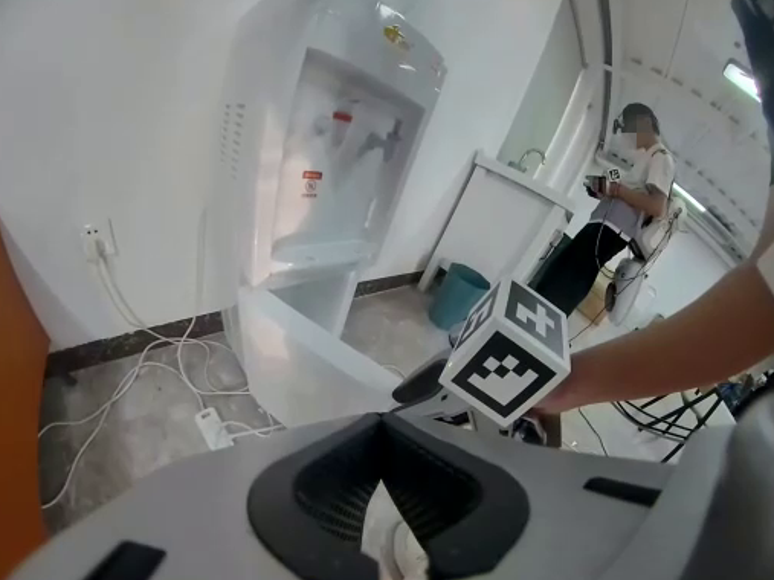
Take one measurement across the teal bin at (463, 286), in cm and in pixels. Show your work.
Real size ≈ 33.5 cm
Edges: (444, 328), (472, 270)
Size in the image = √((472 - 444)² + (328 - 270)²) = 64 px
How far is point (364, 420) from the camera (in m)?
0.100
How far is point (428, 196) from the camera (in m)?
0.954
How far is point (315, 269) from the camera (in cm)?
38.9
